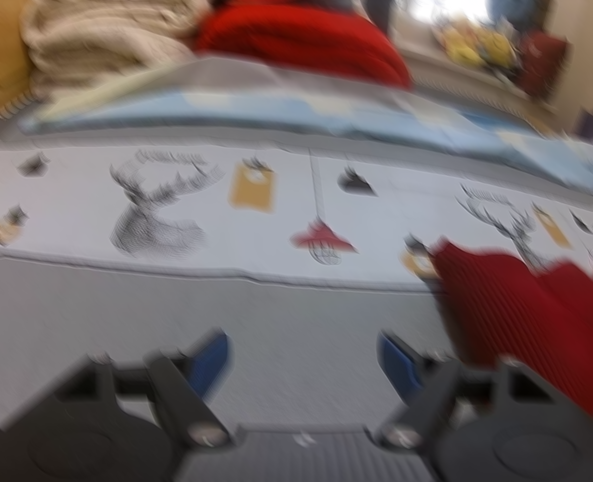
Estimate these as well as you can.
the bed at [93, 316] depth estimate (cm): 30.1
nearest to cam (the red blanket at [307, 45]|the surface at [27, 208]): surface at [27, 208]
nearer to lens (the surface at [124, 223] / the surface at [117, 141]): surface at [124, 223]
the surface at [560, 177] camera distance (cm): 75.8
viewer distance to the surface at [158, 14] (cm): 67.9
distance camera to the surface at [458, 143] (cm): 73.6
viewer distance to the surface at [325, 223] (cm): 45.8
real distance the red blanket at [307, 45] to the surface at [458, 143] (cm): 44.5
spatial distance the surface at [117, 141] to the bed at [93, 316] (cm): 41.9
